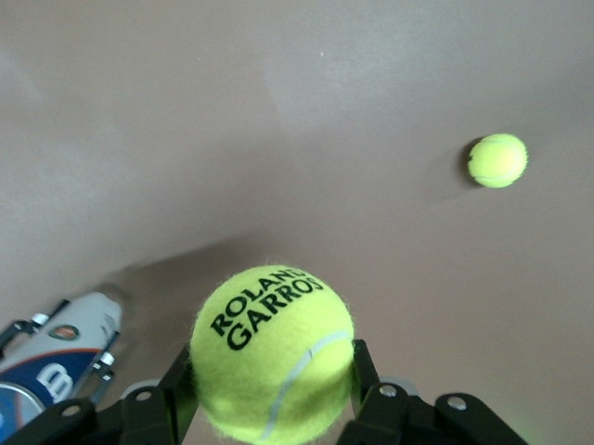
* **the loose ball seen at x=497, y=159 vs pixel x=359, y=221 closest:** the loose ball seen at x=497, y=159
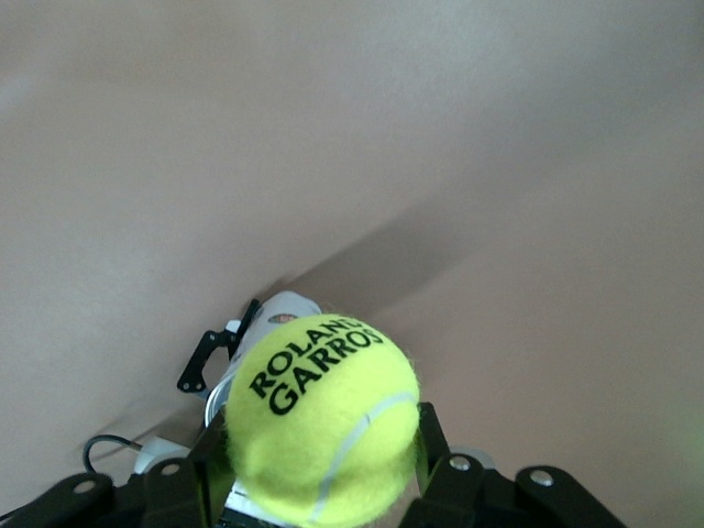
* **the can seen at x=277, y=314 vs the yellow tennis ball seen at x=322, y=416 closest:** the yellow tennis ball
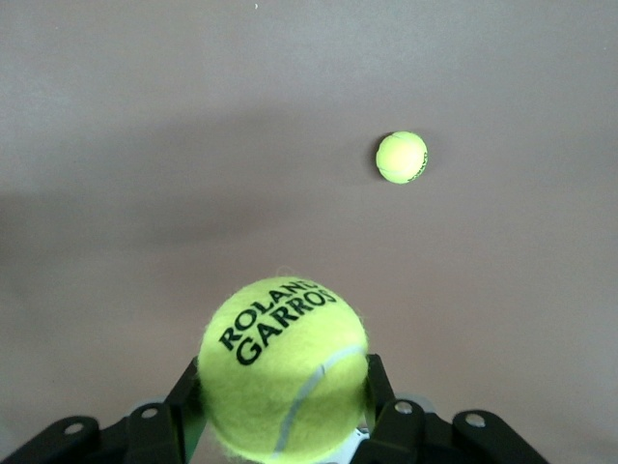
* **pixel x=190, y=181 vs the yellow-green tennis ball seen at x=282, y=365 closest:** the yellow-green tennis ball seen at x=282, y=365
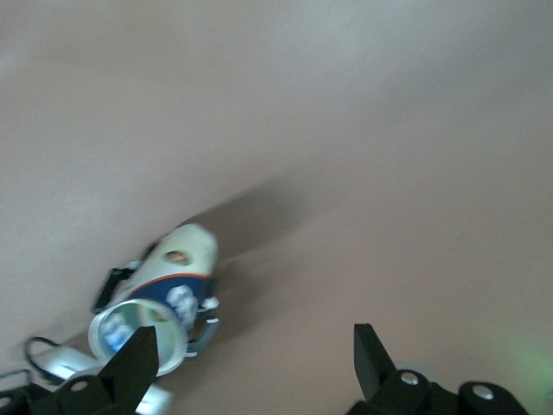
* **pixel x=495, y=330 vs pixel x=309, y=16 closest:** pixel x=309, y=16
